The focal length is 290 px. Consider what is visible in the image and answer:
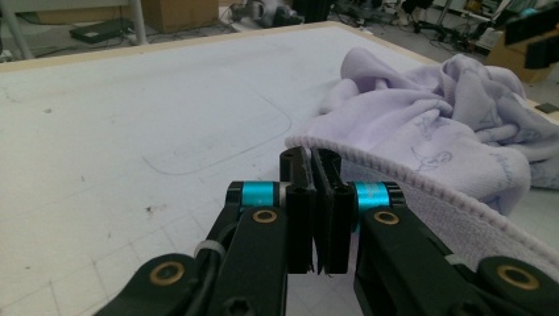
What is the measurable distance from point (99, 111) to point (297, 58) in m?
0.27

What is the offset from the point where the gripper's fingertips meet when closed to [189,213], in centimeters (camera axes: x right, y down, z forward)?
(-7.0, 3.1, 7.7)

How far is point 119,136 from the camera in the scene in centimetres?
23.9

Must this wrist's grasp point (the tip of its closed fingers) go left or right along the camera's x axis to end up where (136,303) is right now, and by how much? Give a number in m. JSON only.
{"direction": "left", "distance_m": 0.035}

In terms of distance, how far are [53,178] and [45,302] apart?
0.298ft

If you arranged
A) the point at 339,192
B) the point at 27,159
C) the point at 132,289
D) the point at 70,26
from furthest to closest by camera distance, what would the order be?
1. the point at 70,26
2. the point at 27,159
3. the point at 339,192
4. the point at 132,289

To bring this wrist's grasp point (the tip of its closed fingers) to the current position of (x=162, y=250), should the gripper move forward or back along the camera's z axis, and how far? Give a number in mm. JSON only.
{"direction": "forward", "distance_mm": 55}

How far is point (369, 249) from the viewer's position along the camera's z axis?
0.07 m

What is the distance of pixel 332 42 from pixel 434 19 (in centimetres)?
385.7

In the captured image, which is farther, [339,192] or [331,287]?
[331,287]

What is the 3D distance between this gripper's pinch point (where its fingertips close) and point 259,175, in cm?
11.7

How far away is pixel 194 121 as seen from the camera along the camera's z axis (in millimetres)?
268

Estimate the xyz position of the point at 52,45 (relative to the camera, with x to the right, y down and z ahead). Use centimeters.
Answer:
(-137.4, -67.8, 171.8)

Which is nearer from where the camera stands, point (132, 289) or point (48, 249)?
point (132, 289)

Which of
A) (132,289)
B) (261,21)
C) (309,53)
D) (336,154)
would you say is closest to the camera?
(132,289)

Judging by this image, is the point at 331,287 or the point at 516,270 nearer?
the point at 516,270

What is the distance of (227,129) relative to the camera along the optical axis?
0.27 meters

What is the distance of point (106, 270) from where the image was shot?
0.505 feet

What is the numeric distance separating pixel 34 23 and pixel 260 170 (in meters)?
2.56

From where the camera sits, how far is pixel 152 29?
215.9cm

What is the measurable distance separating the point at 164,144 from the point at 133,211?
71 millimetres

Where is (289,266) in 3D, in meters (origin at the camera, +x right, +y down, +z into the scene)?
(0.003, 0.031, 0.081)

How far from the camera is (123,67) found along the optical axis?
1.083 ft

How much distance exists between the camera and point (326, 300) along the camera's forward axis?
159mm

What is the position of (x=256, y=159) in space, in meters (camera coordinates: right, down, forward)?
(-0.018, 0.003, 0.240)

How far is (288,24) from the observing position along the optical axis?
2.36 metres

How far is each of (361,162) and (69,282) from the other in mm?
159
